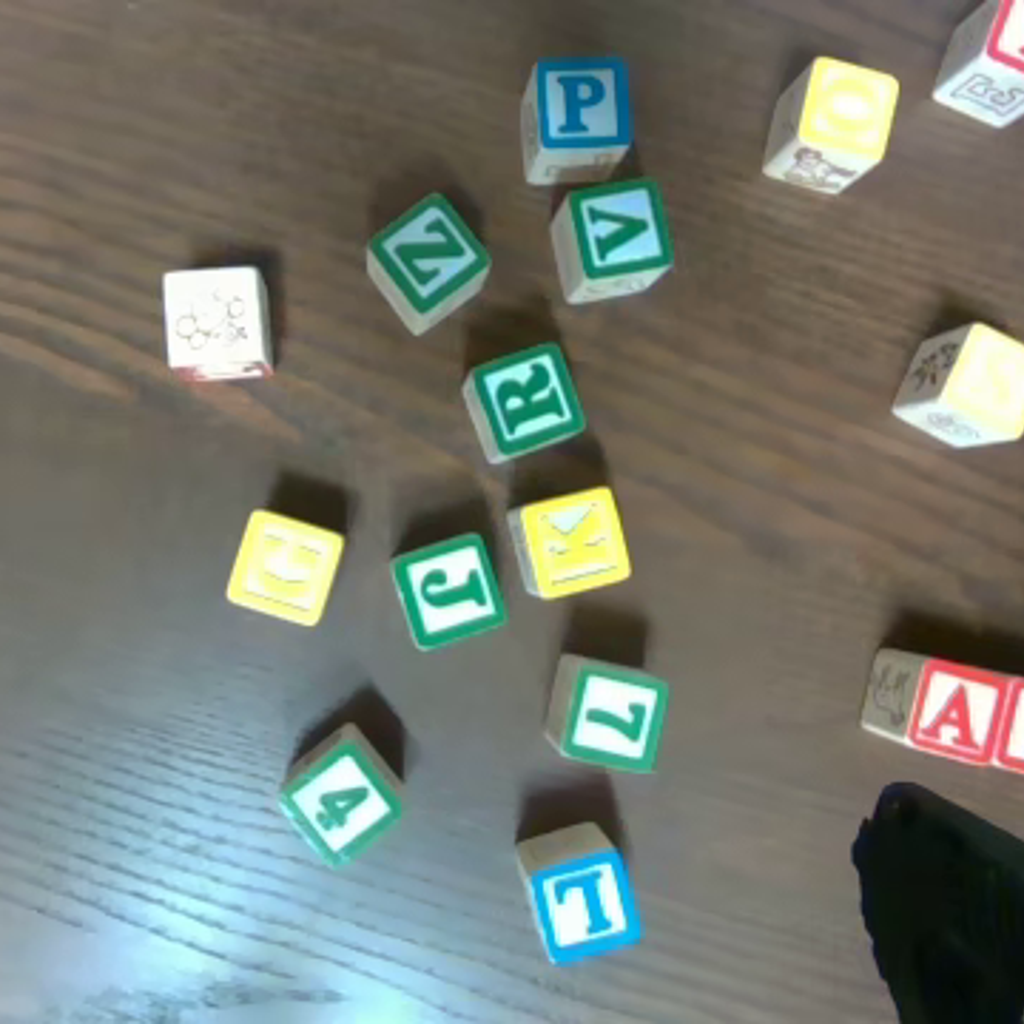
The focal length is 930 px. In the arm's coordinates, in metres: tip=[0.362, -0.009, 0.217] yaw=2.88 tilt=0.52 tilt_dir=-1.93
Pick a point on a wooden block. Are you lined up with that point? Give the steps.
Wooden block: at (339, 786)
Going straight down, the gripper lands at: (365, 649)
Error right in the picture ≈ -0.008 m
Error up in the picture ≈ -0.040 m
Picture right, in the arm's axes = (cos(yaw), sin(yaw)) = (cos(2.88), sin(2.88)) = (-0.966, 0.259)
Picture up, in the arm's axes = (-sin(yaw), cos(yaw)) = (-0.259, -0.966)
Move = error right · picture right + error up · picture up = -0.008 · (-0.966, 0.259) + (-0.040) · (-0.259, -0.966) = (0.018, 0.037) m
Goal = tip + move = (0.362, -0.009) + (0.018, 0.037) = (0.380, 0.028) m
Length of the move = √(0.018² + 0.037²) = 0.041 m
Lined up (within 0.02 m)? 0.041 ≥ 0.02, so no
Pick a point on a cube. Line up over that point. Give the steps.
Cube: at (576, 871)
Going straight down, the gripper lands at: (365, 649)
Error right in the picture ≈ 0.066 m
Error up in the picture ≈ -0.066 m
Picture right, in the arm's axes = (cos(yaw), sin(yaw)) = (cos(2.88), sin(2.88)) = (-0.966, 0.259)
Picture up, in the arm's axes = (-sin(yaw), cos(yaw)) = (-0.259, -0.966)
Move = error right · picture right + error up · picture up = 0.066 · (-0.966, 0.259) + (-0.066) · (-0.259, -0.966) = (-0.047, 0.081) m
Goal = tip + move = (0.362, -0.009) + (-0.047, 0.081) = (0.315, 0.072) m
Length of the move = √((-0.047)² + 0.081²) = 0.094 m
Lined up already (within 0.02 m)? 0.094 ≥ 0.02, so no
